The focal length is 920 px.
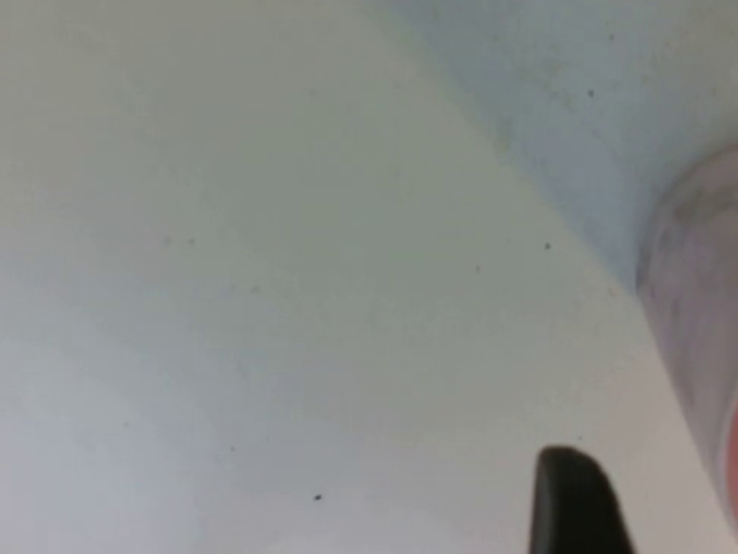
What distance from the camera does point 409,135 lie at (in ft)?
0.724

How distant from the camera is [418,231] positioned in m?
0.231

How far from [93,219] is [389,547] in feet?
0.415

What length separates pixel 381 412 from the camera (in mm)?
253

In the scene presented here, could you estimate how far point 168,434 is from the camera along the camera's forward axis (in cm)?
25.4

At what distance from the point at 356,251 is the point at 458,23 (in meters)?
0.061

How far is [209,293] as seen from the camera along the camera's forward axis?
23.7cm

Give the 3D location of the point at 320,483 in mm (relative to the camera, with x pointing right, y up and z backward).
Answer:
(-14, -58, -262)

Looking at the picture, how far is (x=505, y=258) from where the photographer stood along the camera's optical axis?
0.235 m

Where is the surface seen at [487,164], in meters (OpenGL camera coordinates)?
(0.029, 0.027, -0.224)

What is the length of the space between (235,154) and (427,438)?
95 mm

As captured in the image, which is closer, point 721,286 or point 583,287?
point 721,286

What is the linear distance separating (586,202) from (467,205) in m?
0.029

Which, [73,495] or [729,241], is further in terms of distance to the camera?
[73,495]

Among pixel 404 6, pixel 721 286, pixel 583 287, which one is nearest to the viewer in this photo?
pixel 721 286

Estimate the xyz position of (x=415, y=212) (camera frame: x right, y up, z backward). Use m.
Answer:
(0.012, 0.016, -0.229)

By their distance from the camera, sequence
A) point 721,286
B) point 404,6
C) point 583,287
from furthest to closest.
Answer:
point 583,287 → point 404,6 → point 721,286

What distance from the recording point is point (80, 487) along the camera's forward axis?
260 millimetres

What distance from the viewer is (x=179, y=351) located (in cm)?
24.4

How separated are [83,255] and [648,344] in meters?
0.148

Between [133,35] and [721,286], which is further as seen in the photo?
[133,35]

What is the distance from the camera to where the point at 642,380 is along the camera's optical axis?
0.250 m

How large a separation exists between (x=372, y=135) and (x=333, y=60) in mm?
20
